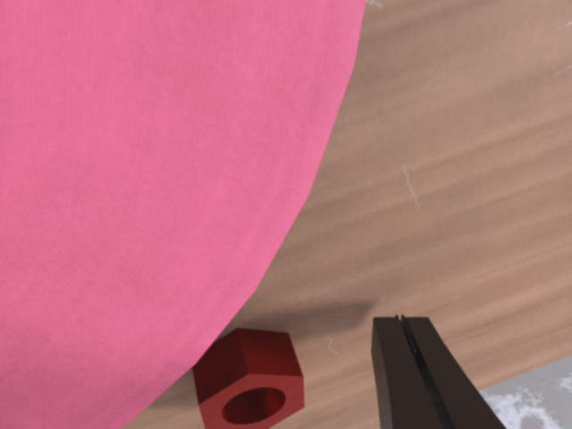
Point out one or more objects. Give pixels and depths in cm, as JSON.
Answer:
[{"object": "nut", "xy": [244, 371], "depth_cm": 12.7}]

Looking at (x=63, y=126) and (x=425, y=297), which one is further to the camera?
(x=425, y=297)

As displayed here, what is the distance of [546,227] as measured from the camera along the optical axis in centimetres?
14.3

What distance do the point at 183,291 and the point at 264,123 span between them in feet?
0.115

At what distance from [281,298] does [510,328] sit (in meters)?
0.084

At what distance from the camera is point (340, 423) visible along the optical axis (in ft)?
0.605

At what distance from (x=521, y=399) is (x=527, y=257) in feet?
1.326

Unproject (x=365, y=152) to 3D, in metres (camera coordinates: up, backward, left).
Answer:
(0.012, -0.110, -0.016)

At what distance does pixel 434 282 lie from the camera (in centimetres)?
14.6

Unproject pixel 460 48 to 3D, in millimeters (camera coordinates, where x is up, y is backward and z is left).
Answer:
(30, -100, -32)

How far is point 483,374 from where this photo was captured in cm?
19.0

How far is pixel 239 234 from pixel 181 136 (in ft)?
0.062

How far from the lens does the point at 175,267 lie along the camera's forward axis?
0.304 ft

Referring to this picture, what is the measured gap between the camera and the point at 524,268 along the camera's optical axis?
153 millimetres

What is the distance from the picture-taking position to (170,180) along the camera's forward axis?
0.083 m

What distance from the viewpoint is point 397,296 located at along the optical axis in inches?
5.72
